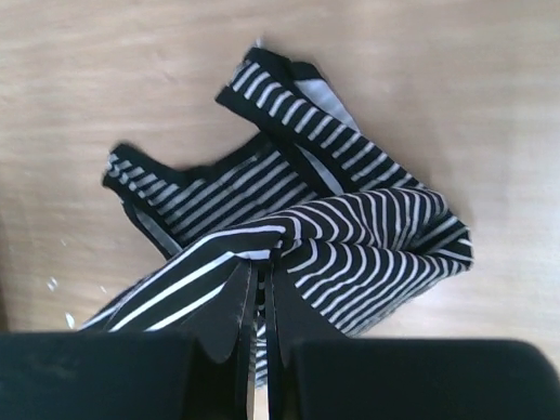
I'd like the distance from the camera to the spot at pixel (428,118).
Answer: Close to 253 mm.
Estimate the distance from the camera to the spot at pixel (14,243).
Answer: I'd estimate 430 mm.
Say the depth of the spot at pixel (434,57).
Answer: 243 mm, roughly.
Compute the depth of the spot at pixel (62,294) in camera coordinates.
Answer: 426 mm, roughly.
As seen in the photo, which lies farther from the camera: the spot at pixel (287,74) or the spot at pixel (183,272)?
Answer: I'd go with the spot at pixel (287,74).
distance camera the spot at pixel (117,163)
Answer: Close to 342 mm.
